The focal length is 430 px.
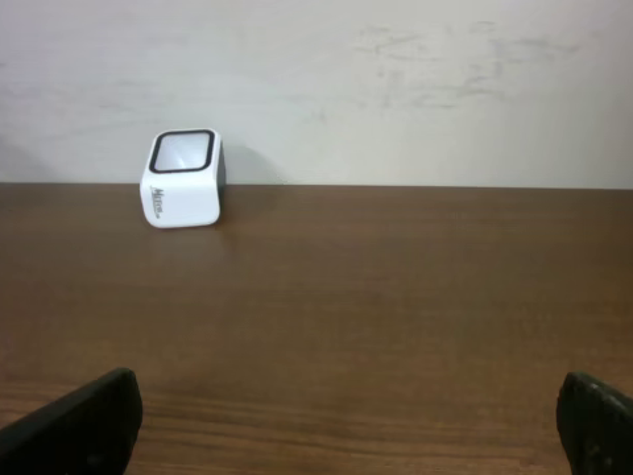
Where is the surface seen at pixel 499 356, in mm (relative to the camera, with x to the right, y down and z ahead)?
(141, 92, 321)

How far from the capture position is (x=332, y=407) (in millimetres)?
294

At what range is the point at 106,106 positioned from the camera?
2.038 feet

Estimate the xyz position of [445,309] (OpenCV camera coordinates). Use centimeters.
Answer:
(11.5, 6.4, 37.5)

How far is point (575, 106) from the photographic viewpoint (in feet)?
1.723

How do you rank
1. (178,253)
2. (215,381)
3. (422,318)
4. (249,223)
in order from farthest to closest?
(249,223) > (178,253) > (422,318) > (215,381)

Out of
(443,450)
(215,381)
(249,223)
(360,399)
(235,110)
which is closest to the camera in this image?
(443,450)

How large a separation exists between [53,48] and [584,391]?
0.709m

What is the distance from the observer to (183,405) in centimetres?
30.5

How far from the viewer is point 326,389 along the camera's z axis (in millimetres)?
307

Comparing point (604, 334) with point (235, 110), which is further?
point (235, 110)

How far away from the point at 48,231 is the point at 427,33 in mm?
527

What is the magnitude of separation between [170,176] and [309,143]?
194 mm

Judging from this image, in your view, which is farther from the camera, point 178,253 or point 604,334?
point 178,253

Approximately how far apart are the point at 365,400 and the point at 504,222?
1.033 feet

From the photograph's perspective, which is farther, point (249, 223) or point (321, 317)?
point (249, 223)

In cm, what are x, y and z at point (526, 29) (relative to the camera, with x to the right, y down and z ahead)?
(25.2, -24.9, 49.1)

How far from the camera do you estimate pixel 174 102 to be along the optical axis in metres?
0.604

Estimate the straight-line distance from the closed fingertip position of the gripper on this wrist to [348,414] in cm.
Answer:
21.0

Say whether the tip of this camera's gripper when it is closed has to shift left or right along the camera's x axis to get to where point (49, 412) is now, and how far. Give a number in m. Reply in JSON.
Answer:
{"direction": "left", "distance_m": 0.051}

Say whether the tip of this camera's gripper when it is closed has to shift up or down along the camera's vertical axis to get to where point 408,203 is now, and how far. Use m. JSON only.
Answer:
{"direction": "up", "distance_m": 0.079}

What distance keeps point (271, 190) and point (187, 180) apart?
5.55 inches

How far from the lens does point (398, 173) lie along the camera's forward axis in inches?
23.96

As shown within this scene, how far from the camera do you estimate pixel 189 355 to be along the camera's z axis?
34.7 centimetres

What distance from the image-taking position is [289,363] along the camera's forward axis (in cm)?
33.2

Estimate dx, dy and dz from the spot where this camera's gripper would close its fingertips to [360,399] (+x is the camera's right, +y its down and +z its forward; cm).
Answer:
(2.5, 7.8, 20.3)

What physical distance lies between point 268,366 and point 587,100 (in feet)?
1.665
